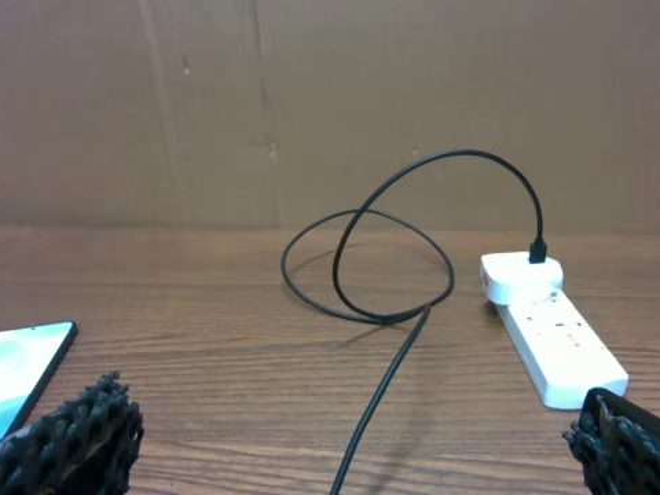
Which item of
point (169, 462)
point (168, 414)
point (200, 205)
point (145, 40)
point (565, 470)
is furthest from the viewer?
point (200, 205)

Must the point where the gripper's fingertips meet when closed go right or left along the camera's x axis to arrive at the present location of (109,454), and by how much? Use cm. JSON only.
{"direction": "left", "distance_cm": 4.8}

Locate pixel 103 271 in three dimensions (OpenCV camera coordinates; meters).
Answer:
(-0.274, 0.029, 0.566)

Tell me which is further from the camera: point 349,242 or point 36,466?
point 349,242

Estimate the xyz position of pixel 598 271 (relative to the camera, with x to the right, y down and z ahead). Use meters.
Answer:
(0.309, 0.028, 0.488)

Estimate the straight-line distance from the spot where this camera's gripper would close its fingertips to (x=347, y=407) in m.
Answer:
0.258

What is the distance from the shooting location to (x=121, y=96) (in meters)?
0.617

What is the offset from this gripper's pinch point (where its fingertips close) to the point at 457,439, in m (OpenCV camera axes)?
(0.081, 0.098, 0.208)

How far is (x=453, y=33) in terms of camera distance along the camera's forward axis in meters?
0.513

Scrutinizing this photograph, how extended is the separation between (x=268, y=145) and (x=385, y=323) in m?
0.312

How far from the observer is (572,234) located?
57.7 centimetres

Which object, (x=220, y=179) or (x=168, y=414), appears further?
(x=220, y=179)

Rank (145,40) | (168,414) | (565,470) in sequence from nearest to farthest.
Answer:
(565,470), (168,414), (145,40)

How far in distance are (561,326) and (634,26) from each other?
1.213 feet

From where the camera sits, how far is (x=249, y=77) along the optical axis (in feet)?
1.889

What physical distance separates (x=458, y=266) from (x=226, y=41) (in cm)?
39.6

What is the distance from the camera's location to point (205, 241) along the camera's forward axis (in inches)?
24.78

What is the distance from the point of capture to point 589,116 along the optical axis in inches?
20.72

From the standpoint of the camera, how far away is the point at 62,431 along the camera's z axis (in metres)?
0.075

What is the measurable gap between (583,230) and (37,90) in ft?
2.530

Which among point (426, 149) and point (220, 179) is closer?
point (426, 149)

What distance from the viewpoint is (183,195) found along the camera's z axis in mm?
666

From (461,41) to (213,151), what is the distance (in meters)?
0.353

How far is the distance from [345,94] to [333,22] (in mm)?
83

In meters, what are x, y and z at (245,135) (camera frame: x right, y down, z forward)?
(-0.112, -0.151, 0.610)

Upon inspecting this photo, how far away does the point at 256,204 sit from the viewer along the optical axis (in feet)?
2.143

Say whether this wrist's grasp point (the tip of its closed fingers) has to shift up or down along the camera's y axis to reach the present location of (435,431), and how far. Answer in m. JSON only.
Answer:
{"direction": "down", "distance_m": 0.095}
